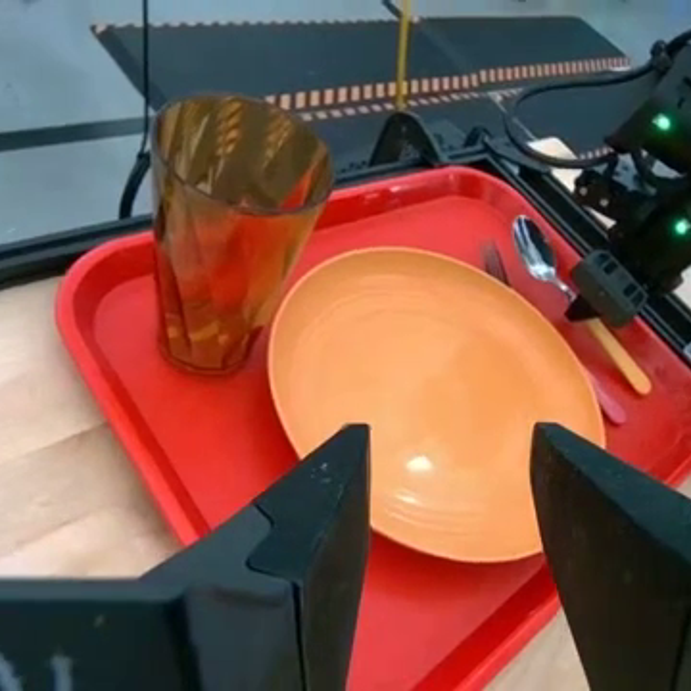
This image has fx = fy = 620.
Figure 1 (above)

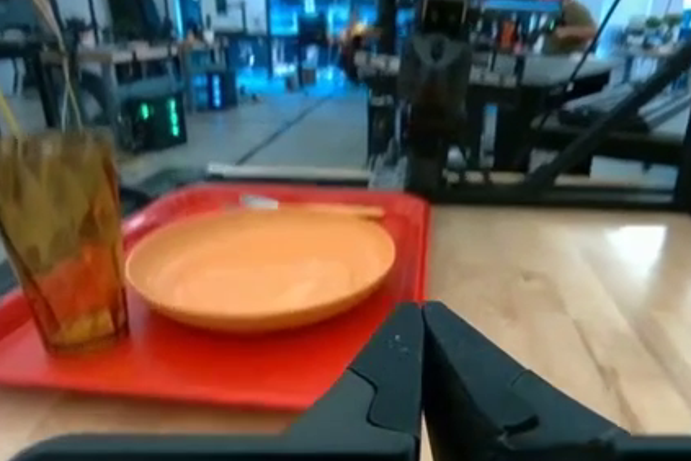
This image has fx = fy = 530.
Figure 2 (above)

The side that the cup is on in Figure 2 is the left.
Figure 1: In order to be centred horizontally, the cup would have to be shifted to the right.
